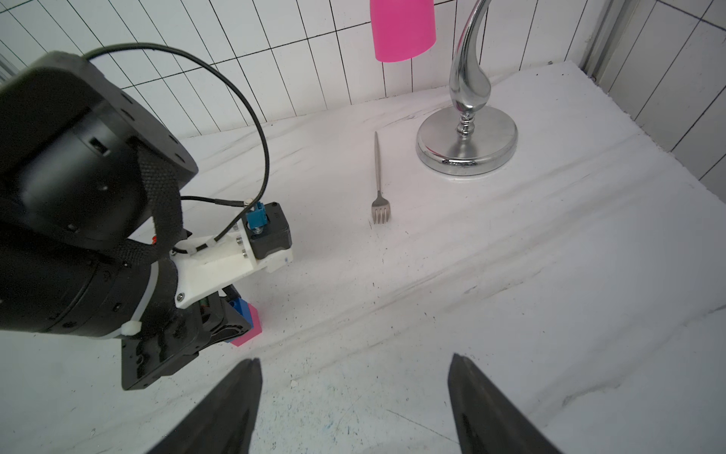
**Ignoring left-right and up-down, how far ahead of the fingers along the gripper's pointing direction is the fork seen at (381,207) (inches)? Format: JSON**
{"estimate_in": 11.0}

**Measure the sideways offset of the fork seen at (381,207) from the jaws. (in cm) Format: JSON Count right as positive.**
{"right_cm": 3.8}

